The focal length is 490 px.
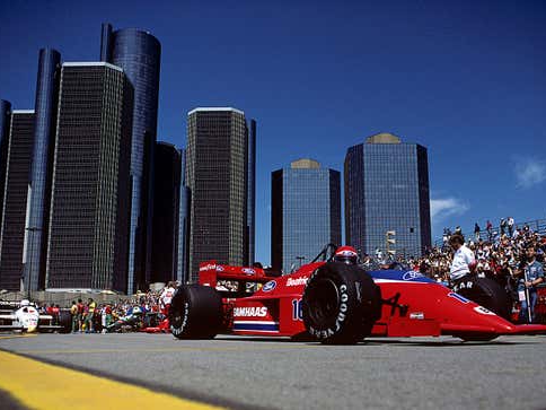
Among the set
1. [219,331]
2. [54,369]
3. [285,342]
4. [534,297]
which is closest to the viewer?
[54,369]

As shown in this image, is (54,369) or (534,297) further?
(534,297)

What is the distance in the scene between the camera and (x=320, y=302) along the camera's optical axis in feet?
17.5

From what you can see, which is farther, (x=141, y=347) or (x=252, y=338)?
(x=252, y=338)

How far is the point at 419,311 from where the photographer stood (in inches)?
212

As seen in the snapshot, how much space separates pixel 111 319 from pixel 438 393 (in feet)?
80.6

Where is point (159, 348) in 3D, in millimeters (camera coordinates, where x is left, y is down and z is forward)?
(1078, 1365, 4736)

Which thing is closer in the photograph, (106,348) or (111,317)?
(106,348)

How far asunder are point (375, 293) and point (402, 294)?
2.61 ft

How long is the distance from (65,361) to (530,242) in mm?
20420

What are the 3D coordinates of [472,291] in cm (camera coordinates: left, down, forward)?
(-268, 117, 659)

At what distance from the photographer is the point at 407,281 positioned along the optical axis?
221 inches

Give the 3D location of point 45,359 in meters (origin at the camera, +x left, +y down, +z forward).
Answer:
(1.47, 1.00, 3.23)

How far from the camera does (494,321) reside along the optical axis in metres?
5.02

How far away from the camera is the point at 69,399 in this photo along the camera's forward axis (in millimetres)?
1573

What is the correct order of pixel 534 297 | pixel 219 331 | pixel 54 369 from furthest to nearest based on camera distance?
1. pixel 534 297
2. pixel 219 331
3. pixel 54 369

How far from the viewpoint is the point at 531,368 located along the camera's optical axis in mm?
2449

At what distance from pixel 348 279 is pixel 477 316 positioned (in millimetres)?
1441

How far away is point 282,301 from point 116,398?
5.25 m

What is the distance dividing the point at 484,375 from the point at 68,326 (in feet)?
65.6

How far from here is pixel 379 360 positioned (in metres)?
2.97

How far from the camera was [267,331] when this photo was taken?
7.06m

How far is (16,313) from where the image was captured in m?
19.6
